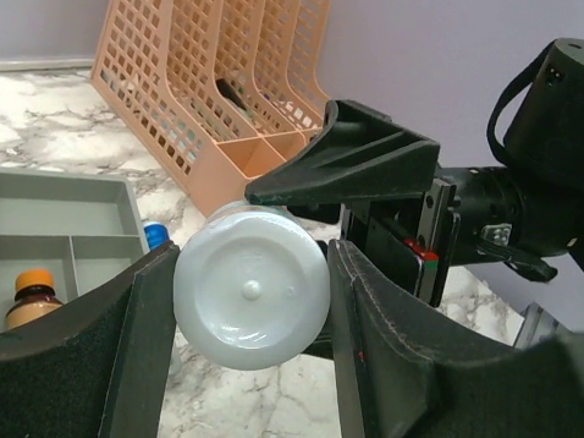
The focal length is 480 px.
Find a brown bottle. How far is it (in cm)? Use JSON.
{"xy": [34, 299], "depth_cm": 36.5}
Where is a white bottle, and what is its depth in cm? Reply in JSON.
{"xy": [252, 274], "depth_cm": 13.0}
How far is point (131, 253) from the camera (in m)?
0.48
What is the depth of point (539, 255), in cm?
27.1
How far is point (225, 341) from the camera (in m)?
0.13
